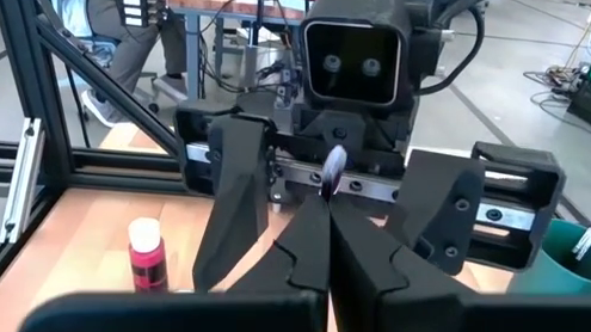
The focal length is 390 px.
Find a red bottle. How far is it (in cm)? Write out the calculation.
Position in the image: (146, 243)
Edge pixels: (131, 256), (164, 253)
Span in the image = √((164 - 131)² + (256 - 253)²) = 33 px
Physical span ≈ 3.0 cm
Distance = focal length × physical span / span in the image = 390 × 3.0 / 33 = 35.5 cm
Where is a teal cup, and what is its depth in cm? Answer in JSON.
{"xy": [547, 278], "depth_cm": 36.0}
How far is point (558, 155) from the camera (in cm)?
257.1
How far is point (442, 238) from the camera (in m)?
0.165
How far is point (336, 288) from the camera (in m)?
0.089
